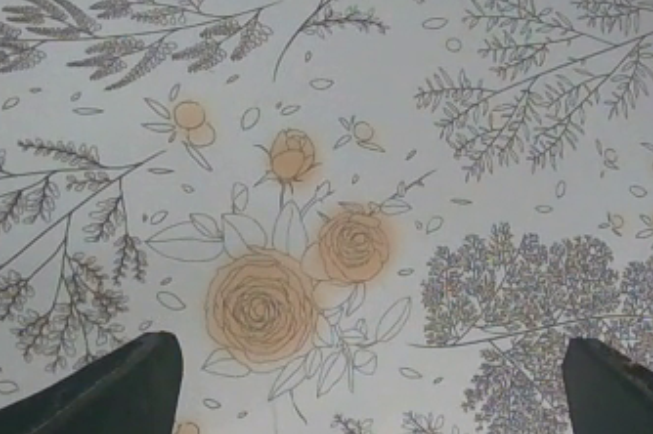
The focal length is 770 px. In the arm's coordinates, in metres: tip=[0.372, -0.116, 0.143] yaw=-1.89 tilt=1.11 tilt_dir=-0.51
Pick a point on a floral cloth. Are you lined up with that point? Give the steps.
Floral cloth: pixel (122, 67)
Where the gripper would land if it went straight down: (248, 378)
Gap right in the picture ≈ -0.048 m
Gap up in the picture ≈ 0.104 m
Picture right, in the arm's axes = (cos(yaw), sin(yaw)) = (cos(-1.89), sin(-1.89)) = (-0.314, -0.949)
Picture up, in the arm's axes = (-sin(yaw), cos(yaw)) = (0.949, -0.314)
Move = gap right · picture right + gap up · picture up = -0.048 · (-0.314, -0.949) + 0.104 · (0.949, -0.314) = (0.114, 0.013) m
Goal = tip + move = (0.372, -0.116) + (0.114, 0.013) = (0.486, -0.103) m
Distance to move = √(0.114² + 0.013²) = 0.115 m
Lined up (within 0.02 m)? 0.115 ≥ 0.02, so no
